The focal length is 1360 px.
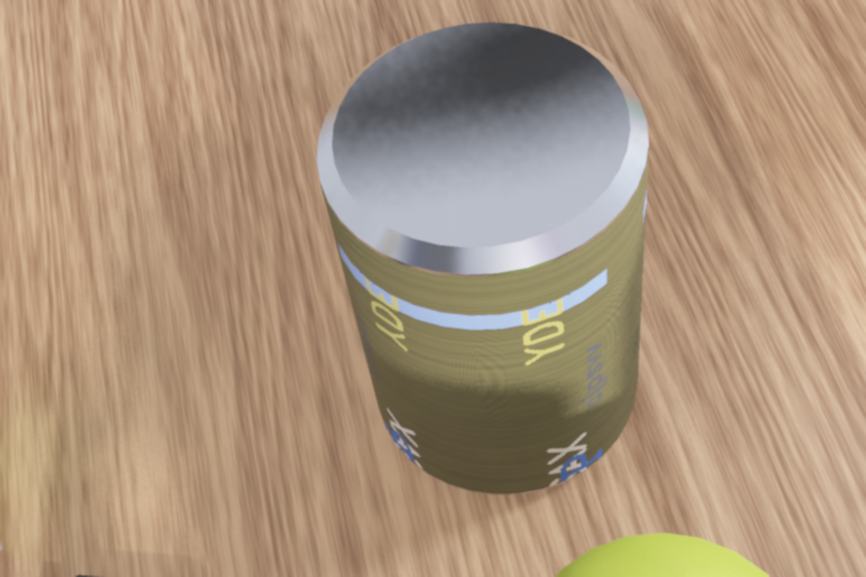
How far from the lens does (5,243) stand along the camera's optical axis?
43.9 cm

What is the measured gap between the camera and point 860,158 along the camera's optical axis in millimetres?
425

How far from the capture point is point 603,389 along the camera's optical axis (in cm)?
34.0

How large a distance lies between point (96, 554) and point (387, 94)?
156mm

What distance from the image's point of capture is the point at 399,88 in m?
0.310

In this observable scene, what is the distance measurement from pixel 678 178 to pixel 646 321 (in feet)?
0.180

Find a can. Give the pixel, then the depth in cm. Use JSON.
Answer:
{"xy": [492, 249], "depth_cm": 28.2}

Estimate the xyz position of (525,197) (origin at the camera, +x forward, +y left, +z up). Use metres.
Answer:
(0.288, -0.020, 0.019)

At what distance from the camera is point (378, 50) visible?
1.551 ft

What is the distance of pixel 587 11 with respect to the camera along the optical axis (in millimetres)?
474

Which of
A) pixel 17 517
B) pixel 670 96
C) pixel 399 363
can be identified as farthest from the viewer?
pixel 670 96

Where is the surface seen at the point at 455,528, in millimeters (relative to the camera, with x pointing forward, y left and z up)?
(366, -6, -65)

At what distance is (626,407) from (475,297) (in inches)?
3.63

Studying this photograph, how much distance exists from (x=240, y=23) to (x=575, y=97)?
0.216 m

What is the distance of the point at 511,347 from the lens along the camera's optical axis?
30.6cm

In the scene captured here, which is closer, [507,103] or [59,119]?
[507,103]

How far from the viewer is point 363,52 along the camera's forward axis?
47.3 cm

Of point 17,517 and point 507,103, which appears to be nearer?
point 507,103
